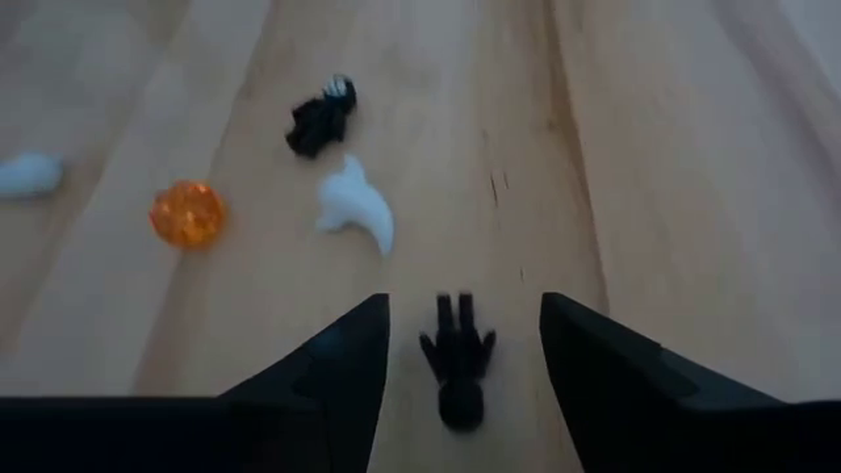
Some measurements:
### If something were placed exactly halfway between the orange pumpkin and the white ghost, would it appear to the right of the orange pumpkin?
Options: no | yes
yes

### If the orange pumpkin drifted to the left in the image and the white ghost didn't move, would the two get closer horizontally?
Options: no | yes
no

